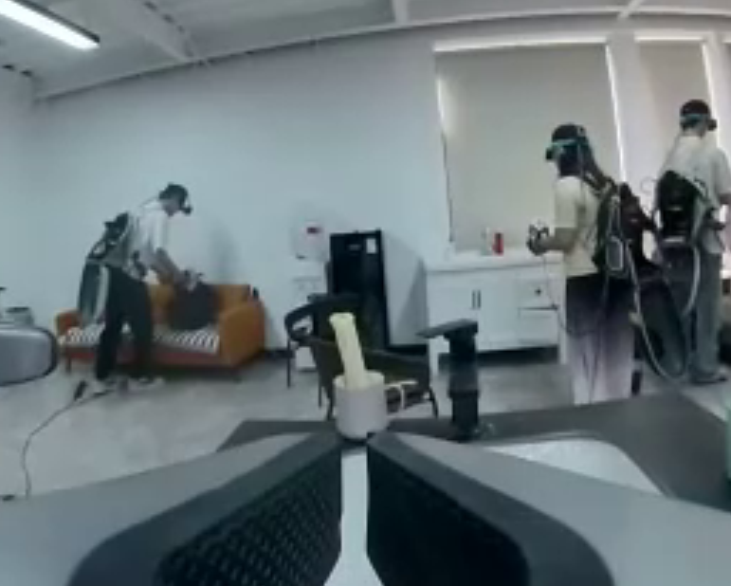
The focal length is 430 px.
Query: How far into the scene is the point at <49, 100>, counting from the camera?
Result: 3.4 m
Query: Kindly provide the distance between the point at <382, 64> and the point at <695, 374>.
Result: 3.2 m
Query: The point at <317, 357> is how far from the camera?
Result: 1.7 m
Query: The point at <189, 428> closer than 2 m to the lens?
Result: No
Query: Please tell me the depth of the point at <382, 64> as seen from the camera.
Result: 3.2 m
Query: How far is the point at <214, 64> from me, looking through this camera?
Result: 3.3 m
Query: In terms of depth, which comes first from the camera: the point at <612, 35> or the point at <695, 374>?
Result: The point at <695, 374>
Query: Calculate the distance from the point at <317, 357> to the point at <612, 35>.
Result: 3.5 m
